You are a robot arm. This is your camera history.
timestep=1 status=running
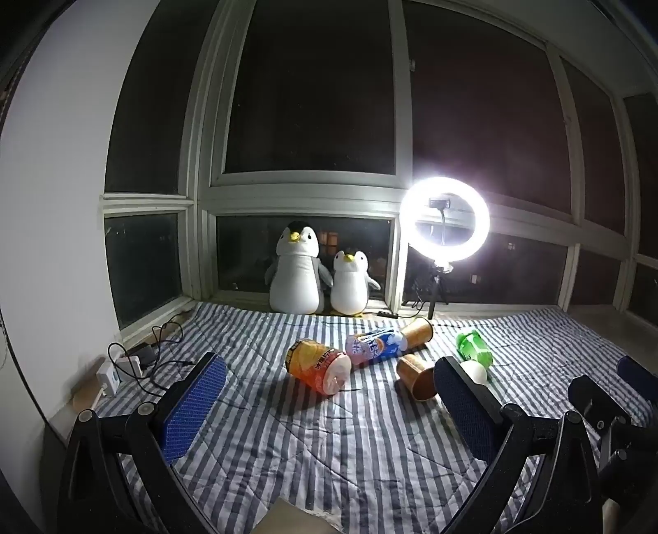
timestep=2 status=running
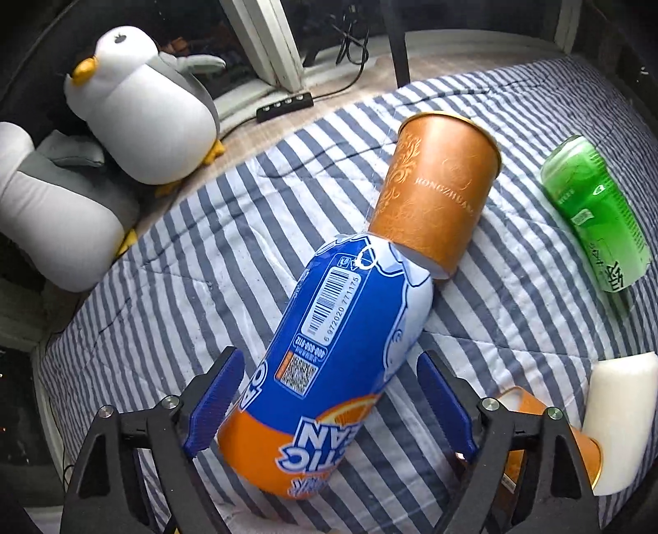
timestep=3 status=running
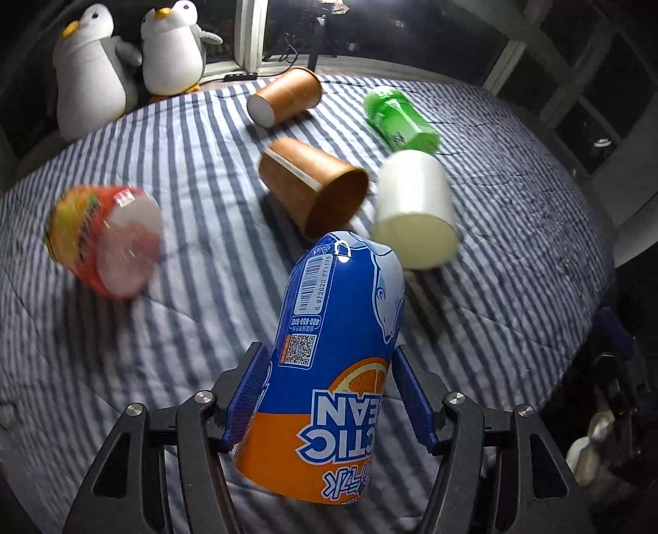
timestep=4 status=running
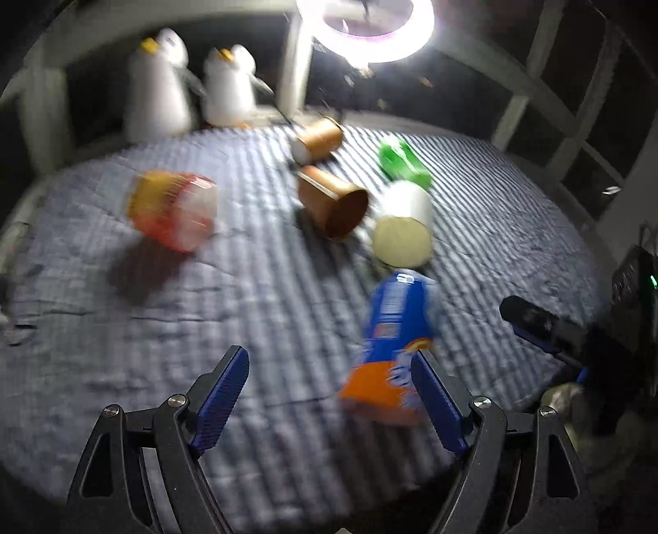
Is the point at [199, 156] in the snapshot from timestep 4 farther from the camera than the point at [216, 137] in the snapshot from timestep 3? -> yes
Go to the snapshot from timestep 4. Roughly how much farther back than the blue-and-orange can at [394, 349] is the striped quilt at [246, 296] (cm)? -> 7.3 cm
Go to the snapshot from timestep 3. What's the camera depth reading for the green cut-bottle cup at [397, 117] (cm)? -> 27.0 cm
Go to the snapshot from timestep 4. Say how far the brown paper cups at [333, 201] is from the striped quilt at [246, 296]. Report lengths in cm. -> 13.4 cm
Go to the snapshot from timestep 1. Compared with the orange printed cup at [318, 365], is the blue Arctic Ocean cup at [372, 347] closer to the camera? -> no
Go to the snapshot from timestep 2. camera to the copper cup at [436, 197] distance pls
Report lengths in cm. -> 11.2 cm
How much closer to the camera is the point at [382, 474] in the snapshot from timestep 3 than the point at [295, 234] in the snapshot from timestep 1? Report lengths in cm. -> 58.9 cm
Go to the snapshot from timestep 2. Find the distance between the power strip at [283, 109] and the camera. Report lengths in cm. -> 24.8 cm
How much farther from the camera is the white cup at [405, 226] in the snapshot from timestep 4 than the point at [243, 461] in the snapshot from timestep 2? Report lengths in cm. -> 17.4 cm
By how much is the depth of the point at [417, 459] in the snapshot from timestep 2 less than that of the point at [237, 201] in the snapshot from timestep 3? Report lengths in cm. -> 10.3 cm
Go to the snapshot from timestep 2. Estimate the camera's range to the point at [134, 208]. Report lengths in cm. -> 23.2 cm
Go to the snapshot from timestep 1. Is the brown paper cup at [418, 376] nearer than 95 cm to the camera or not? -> yes
